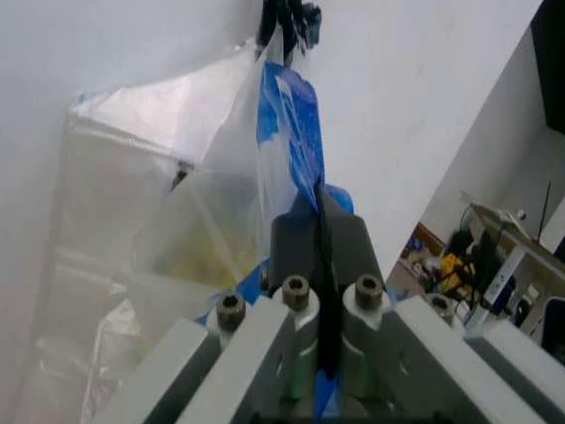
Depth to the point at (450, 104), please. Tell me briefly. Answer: Depth: 56.6 centimetres.
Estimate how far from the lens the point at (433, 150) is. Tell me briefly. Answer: About 59.9 centimetres.
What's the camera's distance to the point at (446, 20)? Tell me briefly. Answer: 47.0 centimetres from the camera.
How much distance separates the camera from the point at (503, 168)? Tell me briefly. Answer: It's about 494.6 centimetres away.
